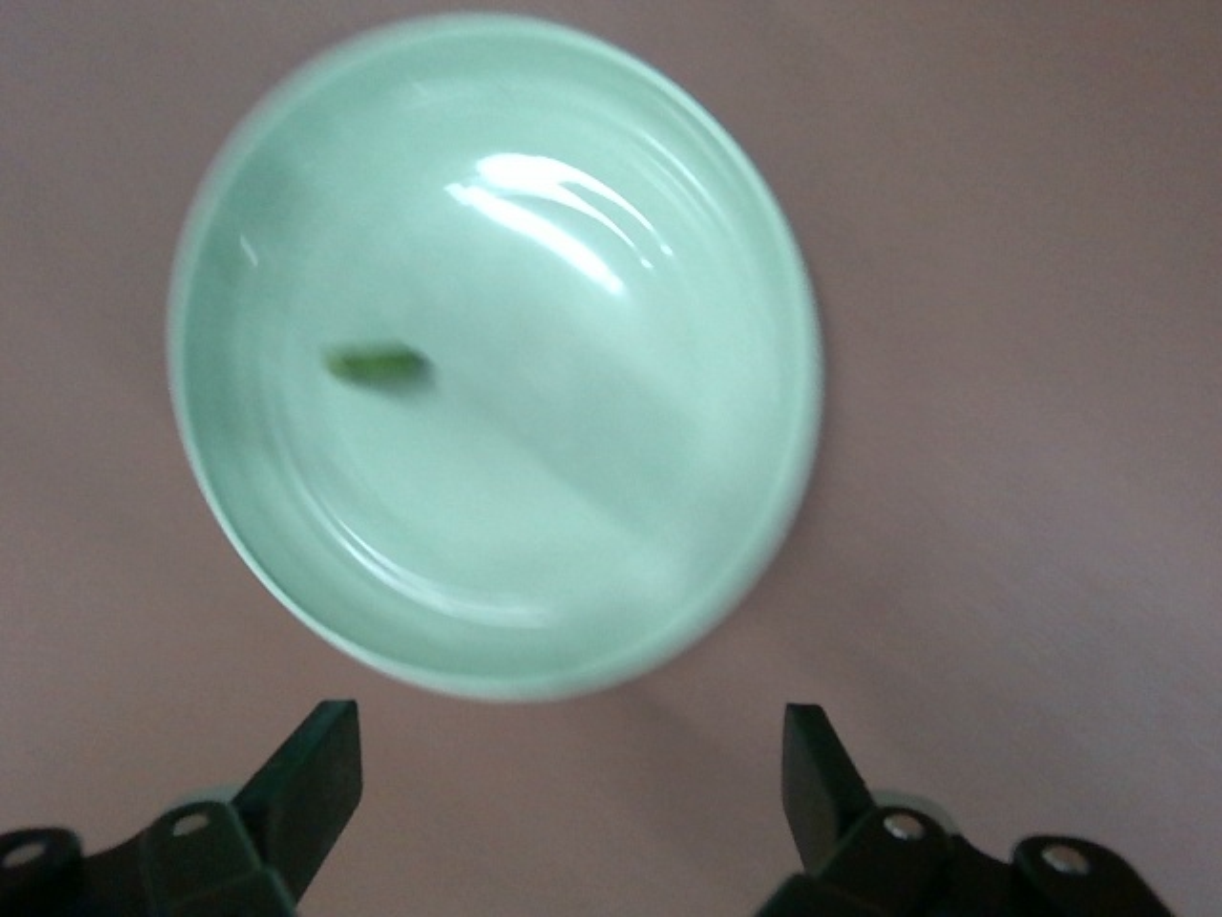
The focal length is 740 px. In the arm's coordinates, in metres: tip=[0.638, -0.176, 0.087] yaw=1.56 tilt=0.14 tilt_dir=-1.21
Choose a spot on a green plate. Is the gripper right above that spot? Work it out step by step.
Green plate: pixel (527, 516)
Where the gripper would land: (615, 629)
Gap right in the picture ≈ -0.030 m
Gap up in the picture ≈ 0.035 m
Picture right, in the arm's axes = (cos(yaw), sin(yaw)) = (cos(1.56), sin(1.56)) = (0.011, 1.000)
Picture up, in the arm's axes = (-sin(yaw), cos(yaw)) = (-1.000, 0.011)
Move = gap right × picture right + gap up × picture up = -0.030 × (0.011, 1.000) + 0.035 × (-1.000, 0.011) = (-0.035, -0.030) m
Goal = tip + move = (0.638, -0.176) + (-0.035, -0.030) = (0.603, -0.206) m
Distance to move = √((-0.035)² + (-0.030)²) = 0.046 m
Lined up (within 0.02 m)? 0.046 ≥ 0.02, so no
